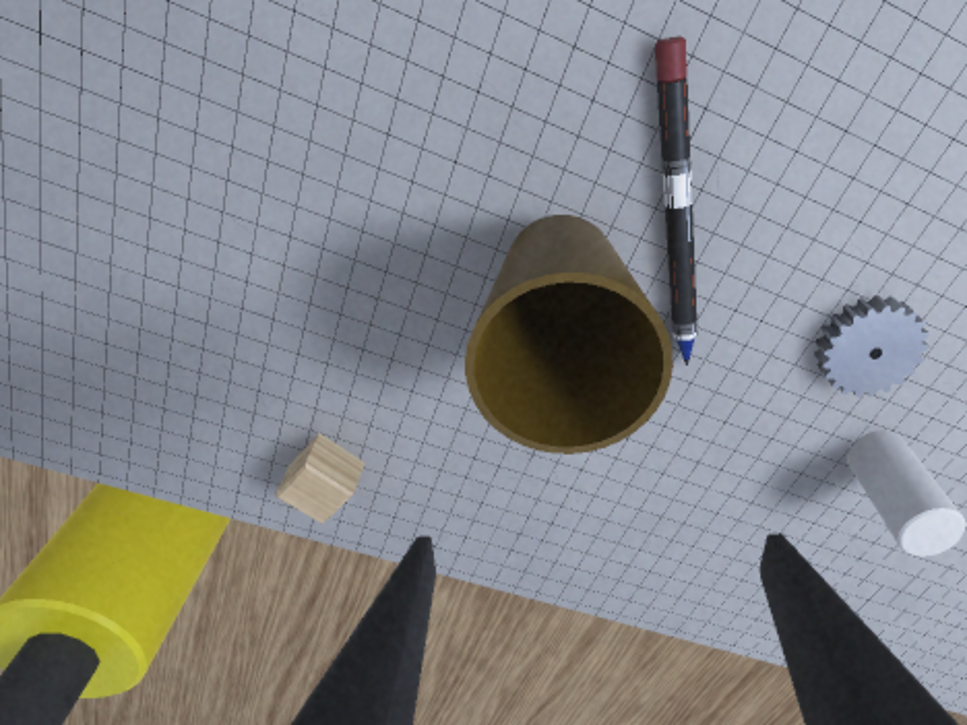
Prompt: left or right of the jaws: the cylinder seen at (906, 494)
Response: right

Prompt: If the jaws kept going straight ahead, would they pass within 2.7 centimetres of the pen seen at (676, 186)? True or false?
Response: False

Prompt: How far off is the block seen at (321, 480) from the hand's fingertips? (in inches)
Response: 8.4

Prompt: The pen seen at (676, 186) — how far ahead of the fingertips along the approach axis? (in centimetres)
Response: 16.5

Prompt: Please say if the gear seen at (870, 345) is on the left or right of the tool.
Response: right

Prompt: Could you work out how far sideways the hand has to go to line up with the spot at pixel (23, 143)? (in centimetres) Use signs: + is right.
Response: -20.8

